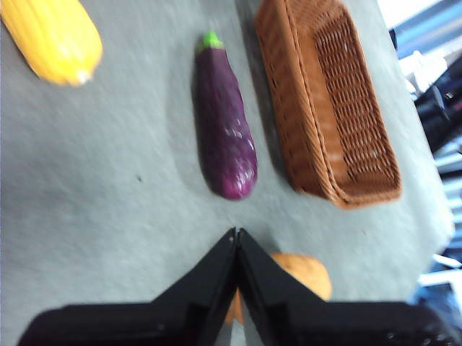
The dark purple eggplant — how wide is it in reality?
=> Just about 4.8 centimeters.
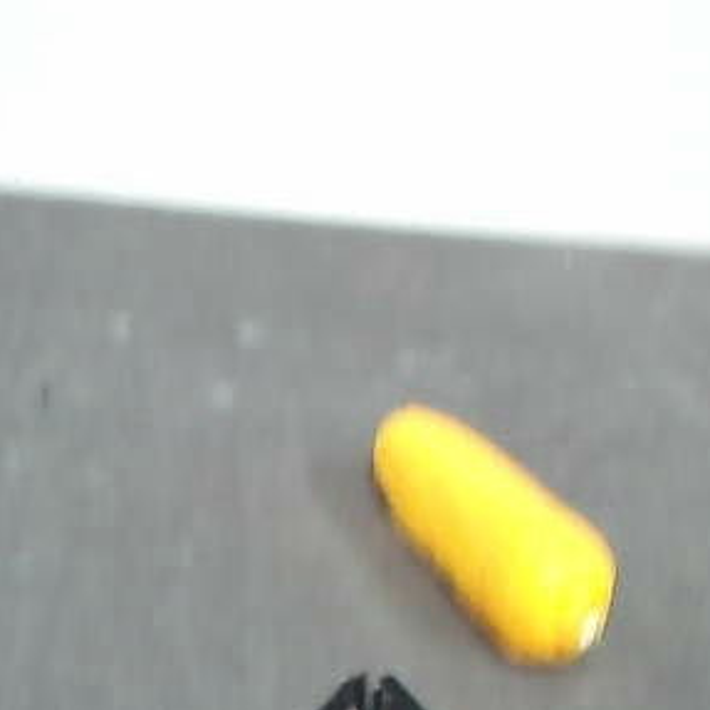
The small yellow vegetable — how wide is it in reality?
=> Just about 5.1 centimeters.
